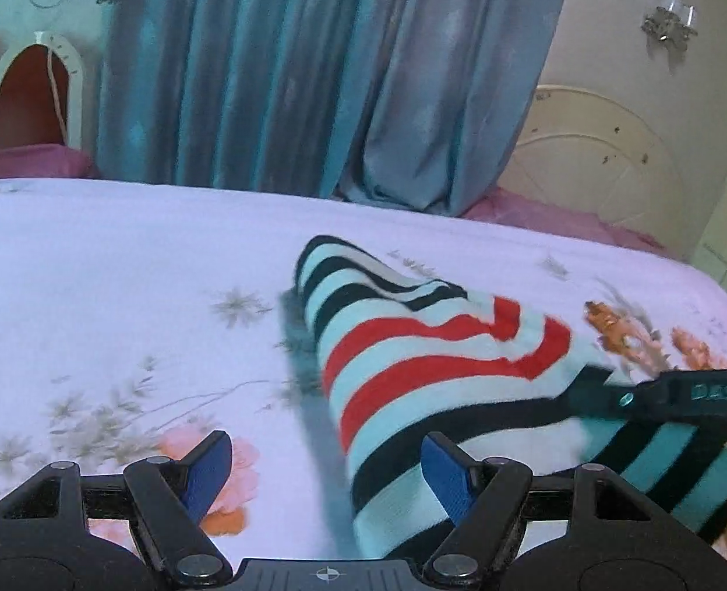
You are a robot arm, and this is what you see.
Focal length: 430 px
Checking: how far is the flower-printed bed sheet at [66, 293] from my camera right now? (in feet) 1.0
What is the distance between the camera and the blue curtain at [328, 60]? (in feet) 4.3
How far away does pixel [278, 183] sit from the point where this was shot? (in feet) 4.9
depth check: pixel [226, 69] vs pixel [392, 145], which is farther pixel [392, 145]
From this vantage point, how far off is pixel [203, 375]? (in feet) 0.9
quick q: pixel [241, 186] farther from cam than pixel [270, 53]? Yes.
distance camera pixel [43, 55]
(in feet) 3.3
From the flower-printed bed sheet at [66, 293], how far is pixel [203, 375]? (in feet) 0.5
